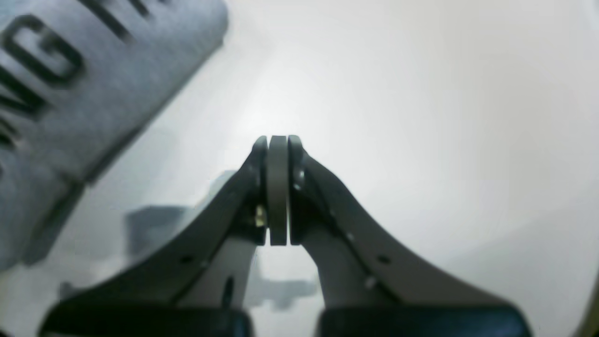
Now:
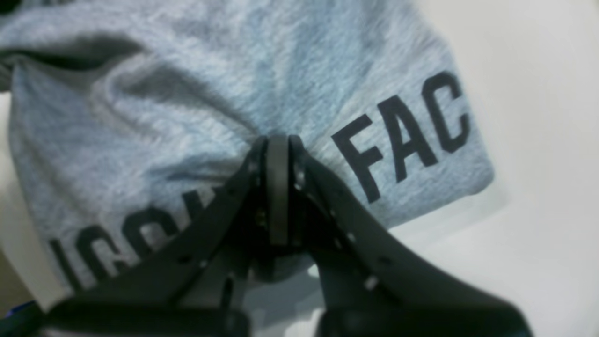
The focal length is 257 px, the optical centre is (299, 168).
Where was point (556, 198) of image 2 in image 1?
[278, 57]
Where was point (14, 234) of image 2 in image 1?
out of view
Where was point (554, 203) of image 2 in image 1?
[278, 61]
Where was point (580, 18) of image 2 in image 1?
out of view
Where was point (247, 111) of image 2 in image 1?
out of view
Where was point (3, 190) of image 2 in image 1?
out of view
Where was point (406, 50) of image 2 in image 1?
out of view
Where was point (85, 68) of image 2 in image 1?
out of view
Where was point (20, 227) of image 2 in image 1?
out of view
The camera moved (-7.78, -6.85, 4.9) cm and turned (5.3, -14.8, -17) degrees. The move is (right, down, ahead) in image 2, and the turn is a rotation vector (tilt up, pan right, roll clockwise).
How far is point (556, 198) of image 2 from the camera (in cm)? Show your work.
Same point in image 1: (278, 57)
Lens distortion: small
With the camera's turn undone = (278, 57) rotated by (-5.3, 14.8, 17) degrees = (374, 90)
Disparity in x = 374 − 556 = -182 px
Pixels from centre = 374 − 299 = 75 px
Depth = (focal length × move right − pixels from centre × move ahead) / disparity = (257 × (-7.78) − 75 × 4.9) / (-182) = (-1999.46 − 367.5) / (-182) = -2366.96 / (-182) = 13.0 cm
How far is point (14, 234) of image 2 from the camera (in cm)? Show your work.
Same point in image 1: out of view, so can't triangulate
Depth ≈ 13.2 cm
